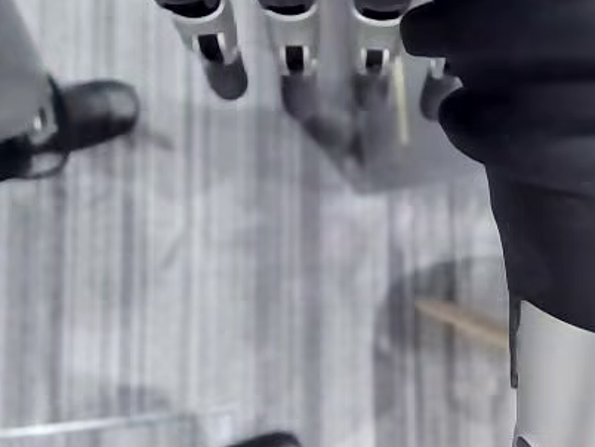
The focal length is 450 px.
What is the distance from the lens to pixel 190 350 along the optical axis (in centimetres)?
54.7

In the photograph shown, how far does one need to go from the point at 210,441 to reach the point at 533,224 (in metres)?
0.565

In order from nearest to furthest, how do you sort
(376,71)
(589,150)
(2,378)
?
(589,150), (376,71), (2,378)

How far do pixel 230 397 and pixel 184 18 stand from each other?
503mm

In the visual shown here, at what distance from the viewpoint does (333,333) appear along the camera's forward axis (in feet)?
1.949

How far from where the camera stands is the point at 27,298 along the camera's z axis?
0.510 m

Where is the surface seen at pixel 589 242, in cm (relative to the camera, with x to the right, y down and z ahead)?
(3.9, 0.2, 5.8)

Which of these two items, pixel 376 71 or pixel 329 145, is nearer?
pixel 376 71

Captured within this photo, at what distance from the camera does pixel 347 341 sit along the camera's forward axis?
598 millimetres

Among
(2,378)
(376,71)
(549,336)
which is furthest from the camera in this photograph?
(2,378)

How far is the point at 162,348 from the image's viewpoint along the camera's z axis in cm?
54.0

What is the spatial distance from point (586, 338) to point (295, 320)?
529 millimetres

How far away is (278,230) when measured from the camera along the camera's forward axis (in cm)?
57.9

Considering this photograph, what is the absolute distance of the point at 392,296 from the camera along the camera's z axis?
618 millimetres

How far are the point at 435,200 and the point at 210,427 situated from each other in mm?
417

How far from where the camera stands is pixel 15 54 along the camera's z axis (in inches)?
8.27

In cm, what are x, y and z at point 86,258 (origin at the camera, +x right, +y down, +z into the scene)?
(-23.5, 3.8, 52.4)

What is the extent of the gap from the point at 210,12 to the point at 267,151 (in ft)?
1.472

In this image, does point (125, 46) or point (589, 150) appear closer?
point (589, 150)

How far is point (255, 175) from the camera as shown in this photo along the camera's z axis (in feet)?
1.884

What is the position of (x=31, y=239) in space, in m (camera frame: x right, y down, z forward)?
(-0.287, 0.015, 0.513)

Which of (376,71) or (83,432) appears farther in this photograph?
(83,432)

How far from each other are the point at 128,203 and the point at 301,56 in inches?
16.76
